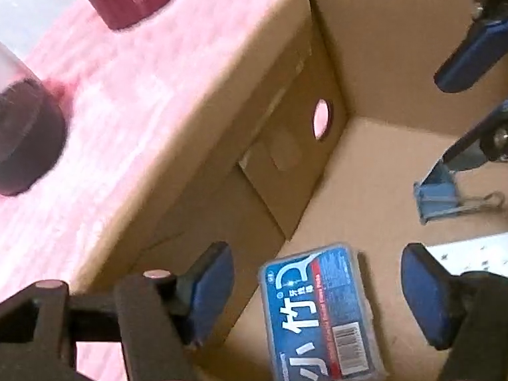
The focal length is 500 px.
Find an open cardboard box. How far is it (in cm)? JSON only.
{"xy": [212, 116], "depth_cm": 22.6}
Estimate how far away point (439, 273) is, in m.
0.115
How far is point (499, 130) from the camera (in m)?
0.171
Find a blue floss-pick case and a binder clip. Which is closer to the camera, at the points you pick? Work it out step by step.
Blue floss-pick case: pixel (324, 319), depth ≈ 23.9 cm
Binder clip: pixel (455, 191), depth ≈ 26.8 cm
Depths: 23.9 < 26.8
Answer: blue floss-pick case
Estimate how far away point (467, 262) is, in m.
0.257
